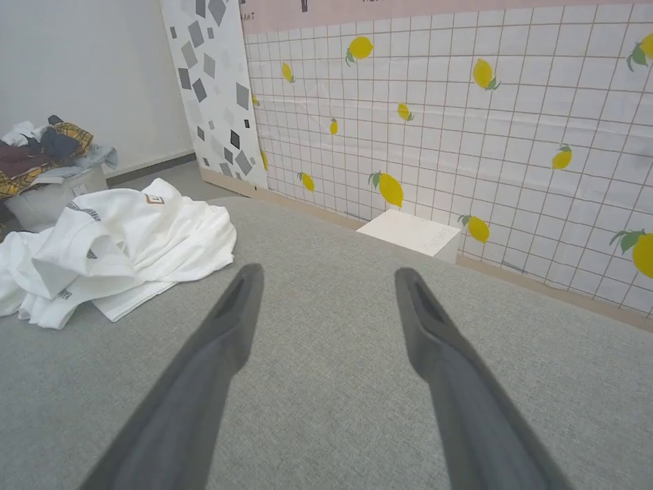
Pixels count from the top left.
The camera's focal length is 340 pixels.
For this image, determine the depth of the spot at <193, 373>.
6.9 cm
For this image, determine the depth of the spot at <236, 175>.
148.9 cm
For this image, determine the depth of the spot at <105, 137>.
169.8 cm
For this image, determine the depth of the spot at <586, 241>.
69.7 cm
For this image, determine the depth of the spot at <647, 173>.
58.4 cm
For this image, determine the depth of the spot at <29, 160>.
111.0 cm
